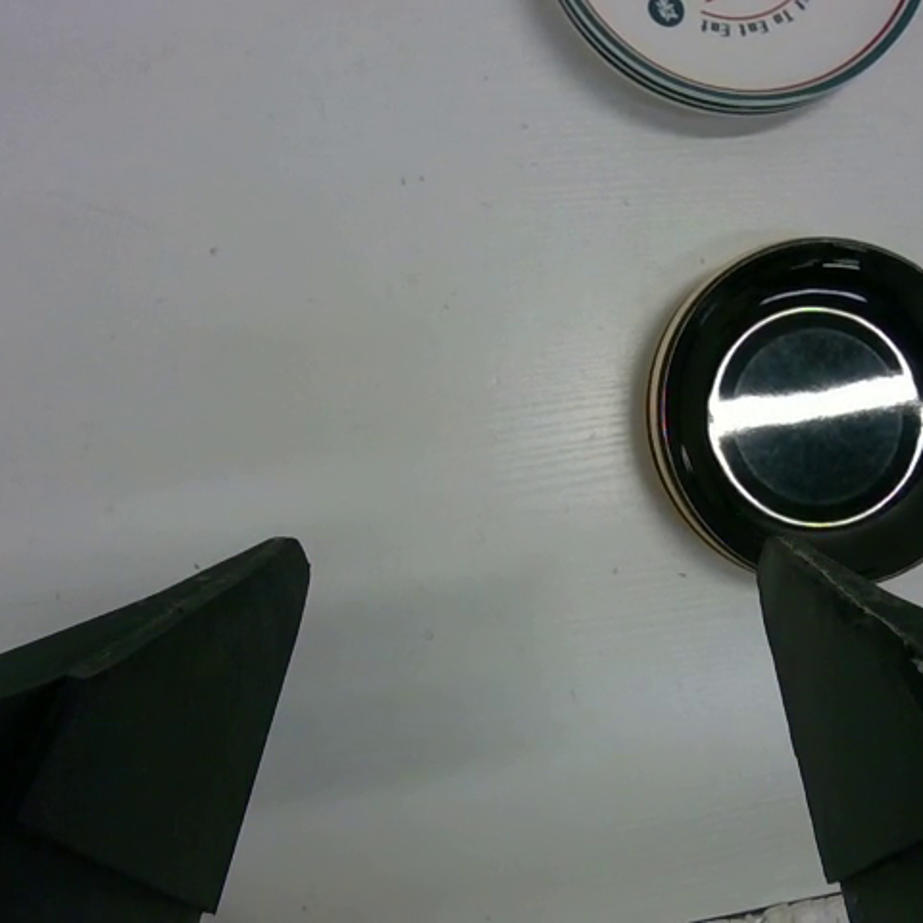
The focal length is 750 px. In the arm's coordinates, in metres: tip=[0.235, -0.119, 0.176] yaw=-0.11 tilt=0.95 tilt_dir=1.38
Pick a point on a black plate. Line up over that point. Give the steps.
Black plate: pixel (823, 389)
Where the gripper would land: (498, 536)
Gap right in the picture ≈ 0.140 m
Gap up in the picture ≈ 0.064 m
Picture right, in the arm's axes = (cos(yaw), sin(yaw)) = (cos(-0.11), sin(-0.11)) = (0.994, -0.110)
Picture up, in the arm's axes = (-sin(yaw), cos(yaw)) = (0.110, 0.994)
Move = gap right · picture right + gap up · picture up = 0.140 · (0.994, -0.110) + 0.064 · (0.110, 0.994) = (0.146, 0.048) m
Goal = tip + move = (0.235, -0.119) + (0.146, 0.048) = (0.381, -0.071) m
Length of the move = √(0.146² + 0.048²) = 0.154 m
Lined up before the move (within 0.02 m)? 0.154 ≥ 0.02, so no
